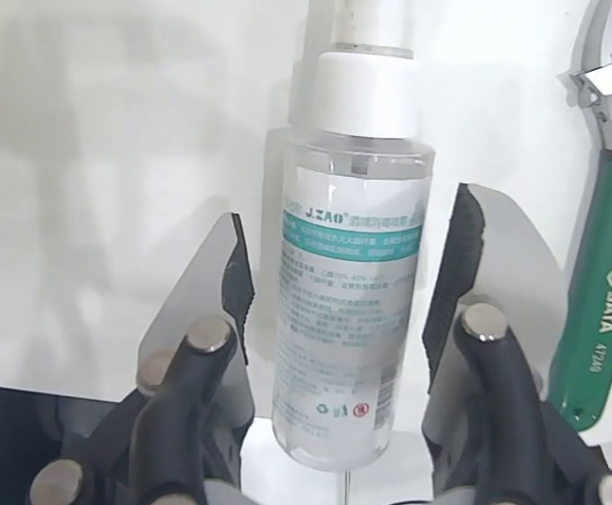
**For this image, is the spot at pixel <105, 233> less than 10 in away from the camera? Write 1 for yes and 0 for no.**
1

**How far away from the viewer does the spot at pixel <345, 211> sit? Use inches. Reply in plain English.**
The spot at pixel <345, 211> sits about 4.0 in away.

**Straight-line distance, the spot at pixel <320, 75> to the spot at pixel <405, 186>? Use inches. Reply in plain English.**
Around 1.3 in.

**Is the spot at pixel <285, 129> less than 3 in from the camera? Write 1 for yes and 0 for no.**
0

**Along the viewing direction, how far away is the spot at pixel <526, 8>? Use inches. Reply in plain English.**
Around 4.6 in.

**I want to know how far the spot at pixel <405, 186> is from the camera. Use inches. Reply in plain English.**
I'd estimate 3.9 in.

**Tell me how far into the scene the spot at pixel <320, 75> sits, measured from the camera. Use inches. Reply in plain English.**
Maybe 4.0 in.

